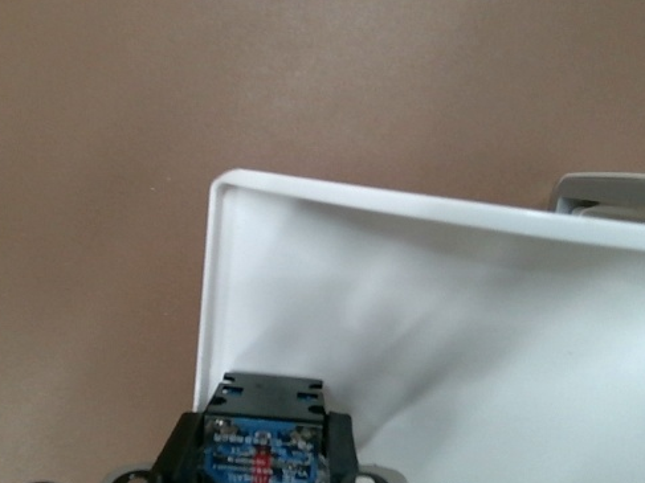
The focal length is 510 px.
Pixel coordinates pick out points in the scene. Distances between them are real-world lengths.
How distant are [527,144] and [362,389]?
0.189m

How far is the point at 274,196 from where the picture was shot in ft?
0.546

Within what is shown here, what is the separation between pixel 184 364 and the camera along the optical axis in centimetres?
32.5

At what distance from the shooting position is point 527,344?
16.5 centimetres

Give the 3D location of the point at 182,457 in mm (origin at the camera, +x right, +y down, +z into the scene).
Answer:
(-36, 56, 128)

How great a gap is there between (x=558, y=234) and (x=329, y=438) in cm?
8.3

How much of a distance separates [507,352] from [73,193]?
0.265 m

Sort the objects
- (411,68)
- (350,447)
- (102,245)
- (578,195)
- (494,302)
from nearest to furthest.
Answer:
1. (350,447)
2. (494,302)
3. (578,195)
4. (411,68)
5. (102,245)

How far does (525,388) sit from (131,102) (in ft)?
0.844

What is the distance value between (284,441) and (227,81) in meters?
0.218

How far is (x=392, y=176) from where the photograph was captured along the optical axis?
30.1cm

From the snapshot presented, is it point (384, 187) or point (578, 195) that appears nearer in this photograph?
point (578, 195)

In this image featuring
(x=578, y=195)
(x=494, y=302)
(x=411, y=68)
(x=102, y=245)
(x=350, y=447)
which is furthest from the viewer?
(x=102, y=245)

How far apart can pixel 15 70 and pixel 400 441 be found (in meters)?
0.298

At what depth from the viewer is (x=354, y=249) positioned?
0.167 meters

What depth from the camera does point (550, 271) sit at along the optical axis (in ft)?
0.519

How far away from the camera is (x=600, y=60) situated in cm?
28.6

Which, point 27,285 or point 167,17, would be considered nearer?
point 167,17

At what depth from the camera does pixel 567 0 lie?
28.2 cm

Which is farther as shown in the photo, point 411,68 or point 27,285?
point 27,285

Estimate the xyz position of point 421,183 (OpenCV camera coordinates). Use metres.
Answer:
(0.057, -0.033, 0.300)

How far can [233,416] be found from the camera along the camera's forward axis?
14.5 centimetres

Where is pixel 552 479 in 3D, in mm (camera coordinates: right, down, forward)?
(77, 80, 171)
